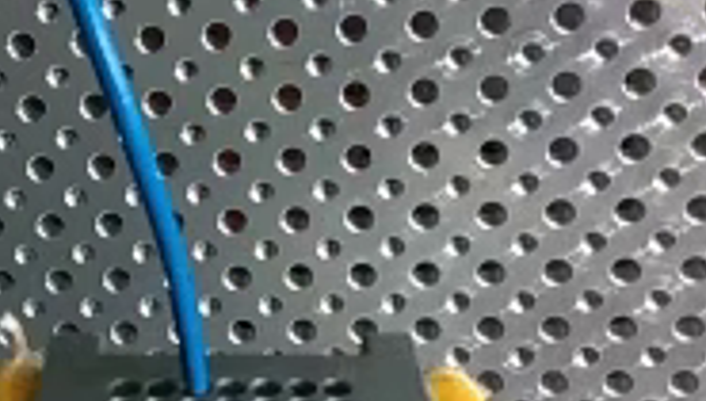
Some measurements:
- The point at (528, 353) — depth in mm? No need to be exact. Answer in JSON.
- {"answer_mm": 383}
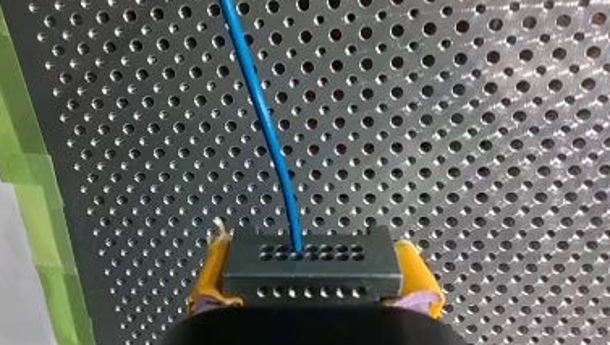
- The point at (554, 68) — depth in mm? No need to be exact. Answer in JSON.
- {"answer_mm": 314}
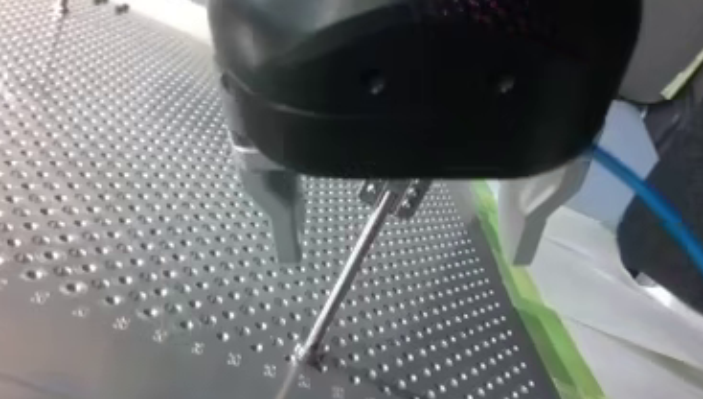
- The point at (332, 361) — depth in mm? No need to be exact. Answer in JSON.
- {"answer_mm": 339}
